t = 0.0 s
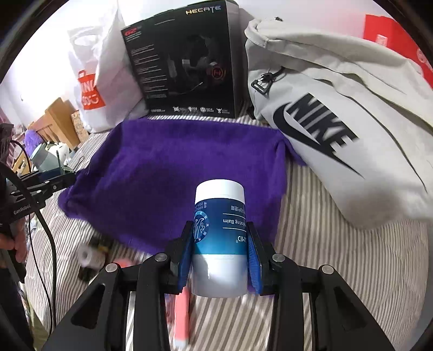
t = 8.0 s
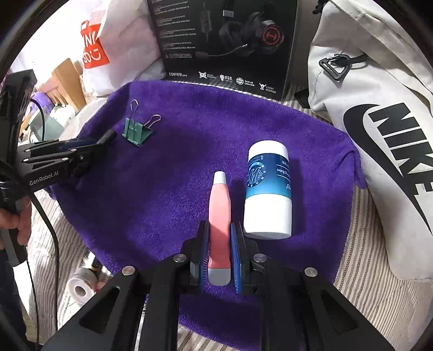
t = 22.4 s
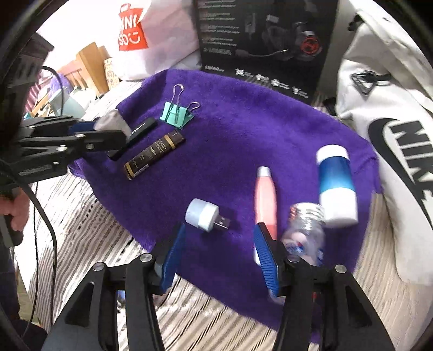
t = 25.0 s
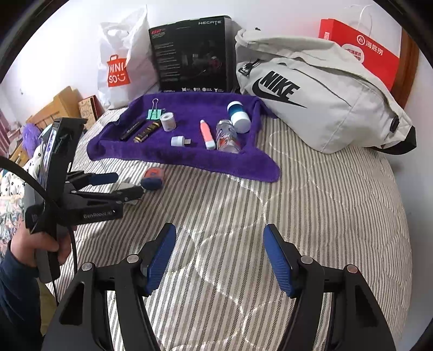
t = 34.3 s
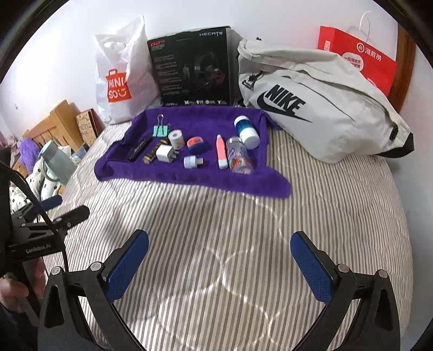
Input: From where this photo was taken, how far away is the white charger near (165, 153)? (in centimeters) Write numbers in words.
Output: Thirty centimetres.
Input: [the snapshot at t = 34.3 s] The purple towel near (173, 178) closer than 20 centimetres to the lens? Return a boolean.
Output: False
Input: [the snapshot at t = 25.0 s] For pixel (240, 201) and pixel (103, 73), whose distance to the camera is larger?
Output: Pixel (103, 73).
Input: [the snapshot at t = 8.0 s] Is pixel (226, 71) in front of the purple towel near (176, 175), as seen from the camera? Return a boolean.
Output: False
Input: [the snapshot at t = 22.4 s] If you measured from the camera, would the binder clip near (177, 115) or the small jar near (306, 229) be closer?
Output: The small jar.
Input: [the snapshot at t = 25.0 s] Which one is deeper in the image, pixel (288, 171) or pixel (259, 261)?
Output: Pixel (288, 171).
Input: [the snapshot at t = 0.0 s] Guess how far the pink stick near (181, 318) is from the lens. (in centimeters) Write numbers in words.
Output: Thirteen centimetres.
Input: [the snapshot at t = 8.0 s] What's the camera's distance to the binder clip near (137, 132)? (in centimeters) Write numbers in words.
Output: Eighteen centimetres.
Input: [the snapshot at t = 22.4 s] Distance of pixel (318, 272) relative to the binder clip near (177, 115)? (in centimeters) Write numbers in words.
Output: Twenty-one centimetres.
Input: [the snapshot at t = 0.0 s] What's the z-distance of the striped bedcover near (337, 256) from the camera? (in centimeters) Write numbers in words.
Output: Fifteen centimetres.
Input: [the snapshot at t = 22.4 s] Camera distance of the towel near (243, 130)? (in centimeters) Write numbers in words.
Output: Nineteen centimetres.
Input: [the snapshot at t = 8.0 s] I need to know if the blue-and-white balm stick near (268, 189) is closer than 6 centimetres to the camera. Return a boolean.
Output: False
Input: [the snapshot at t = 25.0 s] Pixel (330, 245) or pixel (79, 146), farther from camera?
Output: Pixel (79, 146).
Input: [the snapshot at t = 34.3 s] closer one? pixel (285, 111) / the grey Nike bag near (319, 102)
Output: The grey Nike bag near (319, 102).
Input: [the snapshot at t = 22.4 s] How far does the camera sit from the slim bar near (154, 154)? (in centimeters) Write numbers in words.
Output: Seventeen centimetres.
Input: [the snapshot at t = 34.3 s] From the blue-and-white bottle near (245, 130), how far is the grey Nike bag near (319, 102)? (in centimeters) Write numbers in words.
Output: Fifteen centimetres.
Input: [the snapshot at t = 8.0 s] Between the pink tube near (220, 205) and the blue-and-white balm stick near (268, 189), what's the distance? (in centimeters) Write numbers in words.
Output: Four centimetres.
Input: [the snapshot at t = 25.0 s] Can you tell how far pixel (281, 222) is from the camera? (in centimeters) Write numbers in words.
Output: Twenty-one centimetres.
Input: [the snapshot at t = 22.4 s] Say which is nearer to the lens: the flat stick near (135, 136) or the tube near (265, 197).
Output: The tube.
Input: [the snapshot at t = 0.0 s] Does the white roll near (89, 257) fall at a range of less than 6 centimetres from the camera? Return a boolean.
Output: False
